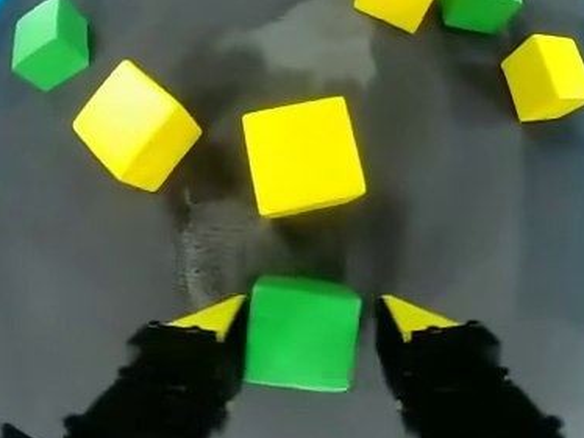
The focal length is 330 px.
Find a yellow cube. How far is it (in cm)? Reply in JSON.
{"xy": [303, 153], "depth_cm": 8.7}
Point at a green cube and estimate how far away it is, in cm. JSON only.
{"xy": [303, 335], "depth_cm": 8.6}
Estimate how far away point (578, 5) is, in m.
0.147
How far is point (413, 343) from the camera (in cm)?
7.8
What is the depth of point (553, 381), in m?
0.109
